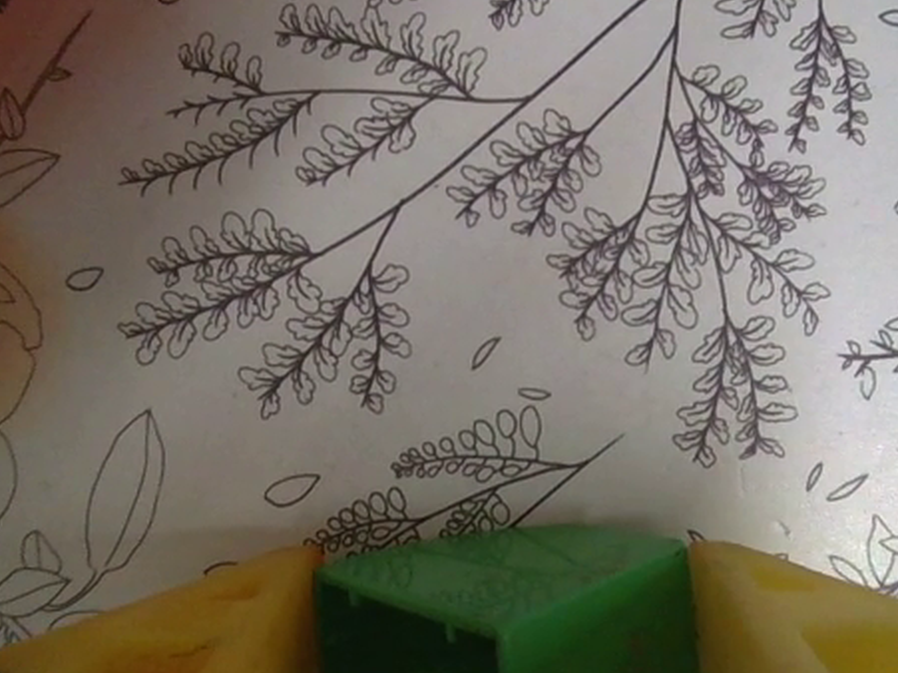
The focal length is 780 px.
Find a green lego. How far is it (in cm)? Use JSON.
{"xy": [520, 654], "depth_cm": 7.0}
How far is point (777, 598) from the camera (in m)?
0.075
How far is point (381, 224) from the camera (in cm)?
9.8
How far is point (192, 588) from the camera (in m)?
0.080
